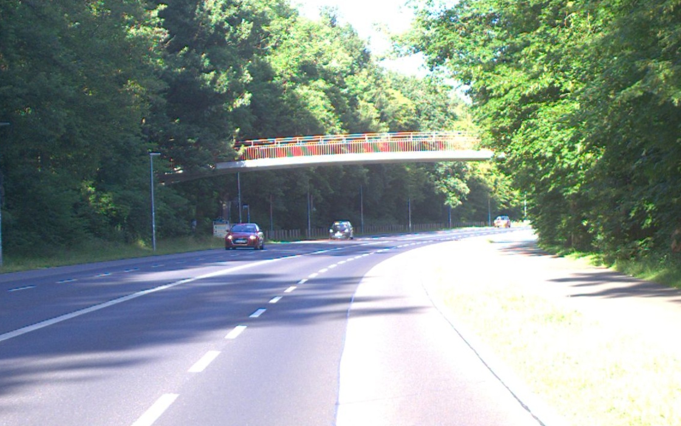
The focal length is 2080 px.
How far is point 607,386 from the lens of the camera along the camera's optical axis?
18.5 m

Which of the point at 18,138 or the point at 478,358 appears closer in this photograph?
the point at 478,358

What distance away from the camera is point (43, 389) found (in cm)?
1860

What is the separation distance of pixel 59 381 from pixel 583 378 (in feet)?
15.9

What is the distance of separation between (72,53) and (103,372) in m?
59.8

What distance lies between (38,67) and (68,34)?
12.8 feet

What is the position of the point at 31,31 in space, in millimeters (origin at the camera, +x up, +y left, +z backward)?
(6553, 11260, -75837)

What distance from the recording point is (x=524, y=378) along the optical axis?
19984 millimetres

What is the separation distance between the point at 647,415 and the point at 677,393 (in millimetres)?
883

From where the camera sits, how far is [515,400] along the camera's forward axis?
17700 mm

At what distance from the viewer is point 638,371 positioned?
19191 millimetres

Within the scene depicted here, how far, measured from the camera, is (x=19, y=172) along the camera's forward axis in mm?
77876

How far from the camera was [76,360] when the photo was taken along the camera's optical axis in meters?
22.0

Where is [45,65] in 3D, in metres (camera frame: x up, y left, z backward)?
(5.47, 11.04, -77.83)

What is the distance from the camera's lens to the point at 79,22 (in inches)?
3081

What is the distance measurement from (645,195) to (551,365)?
34.2m

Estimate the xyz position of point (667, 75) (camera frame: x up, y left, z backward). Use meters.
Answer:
(2.42, -5.78, -36.96)

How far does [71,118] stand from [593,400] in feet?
202

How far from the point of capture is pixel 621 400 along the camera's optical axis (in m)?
17.0
